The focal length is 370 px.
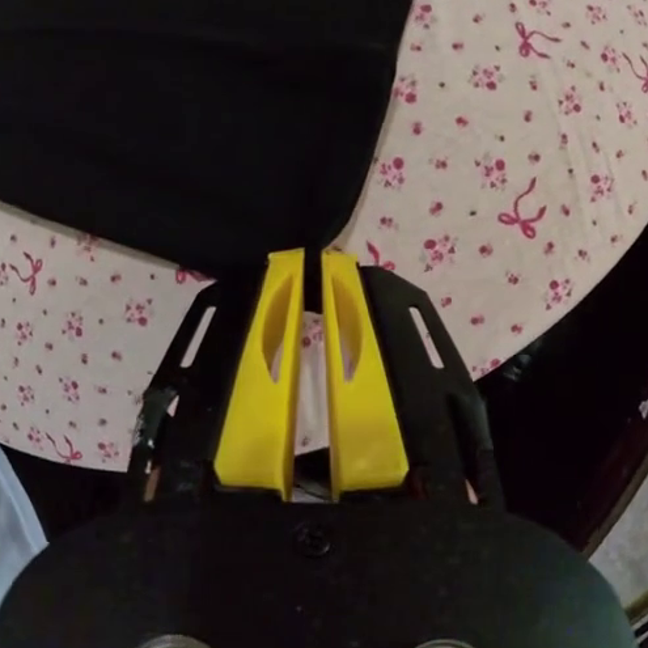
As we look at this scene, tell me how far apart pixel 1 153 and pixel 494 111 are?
0.325 meters

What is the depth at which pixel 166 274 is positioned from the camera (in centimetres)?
19.3

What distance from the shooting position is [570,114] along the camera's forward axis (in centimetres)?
16.3

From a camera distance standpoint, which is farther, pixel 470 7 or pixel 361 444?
pixel 470 7

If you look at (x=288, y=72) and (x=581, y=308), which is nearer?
(x=288, y=72)

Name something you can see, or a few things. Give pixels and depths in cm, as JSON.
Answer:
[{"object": "T-shirt", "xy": [160, 1], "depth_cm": 15.3}, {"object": "bedsheet", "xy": [541, 51], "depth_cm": 15.6}]

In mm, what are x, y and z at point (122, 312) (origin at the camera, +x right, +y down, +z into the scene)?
(-120, -4, 198)

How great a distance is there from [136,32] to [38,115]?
0.291ft

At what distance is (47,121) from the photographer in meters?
0.170

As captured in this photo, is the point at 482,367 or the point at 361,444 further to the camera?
the point at 482,367

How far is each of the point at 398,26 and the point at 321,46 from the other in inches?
1.83

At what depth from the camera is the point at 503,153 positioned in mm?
171

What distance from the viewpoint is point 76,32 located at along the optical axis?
15.6 centimetres

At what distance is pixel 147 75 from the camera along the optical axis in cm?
16.4

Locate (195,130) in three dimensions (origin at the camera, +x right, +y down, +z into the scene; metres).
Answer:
(-0.070, -0.103, 0.171)

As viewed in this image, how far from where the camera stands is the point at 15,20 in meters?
0.152

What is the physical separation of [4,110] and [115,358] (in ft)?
0.657

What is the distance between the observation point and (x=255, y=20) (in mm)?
156
